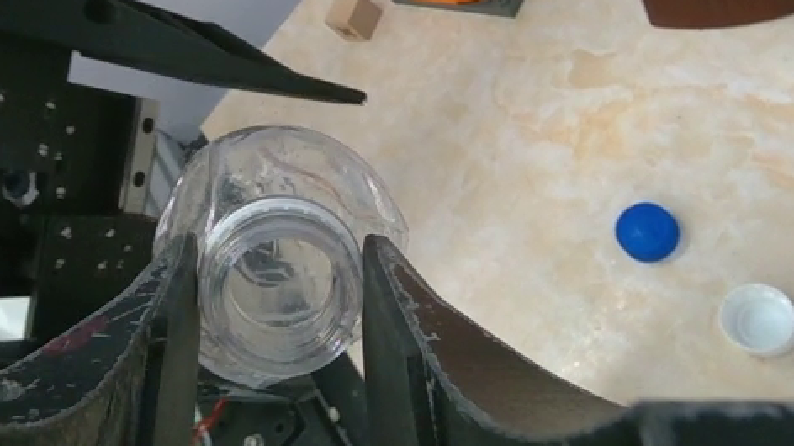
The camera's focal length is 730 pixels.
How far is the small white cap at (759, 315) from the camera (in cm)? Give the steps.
Actual size: about 3.2 cm
Edge pixels: (759, 285), (759, 355)
Size in the image = 355 - 285 = 70 px
Distance = focal length * actual size / size in the image = 730 * 3.2 / 70 = 33.4 cm
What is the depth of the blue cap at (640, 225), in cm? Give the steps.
Actual size: about 3.0 cm
Edge pixels: (625, 210), (668, 253)
Size in the image = sqrt((668 - 625)^2 + (253 - 210)^2) = 61 px
Distance = focal length * actual size / size in the image = 730 * 3.0 / 61 = 35.9 cm
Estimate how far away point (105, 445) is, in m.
0.07
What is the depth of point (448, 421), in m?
0.07
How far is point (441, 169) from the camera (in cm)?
50.5
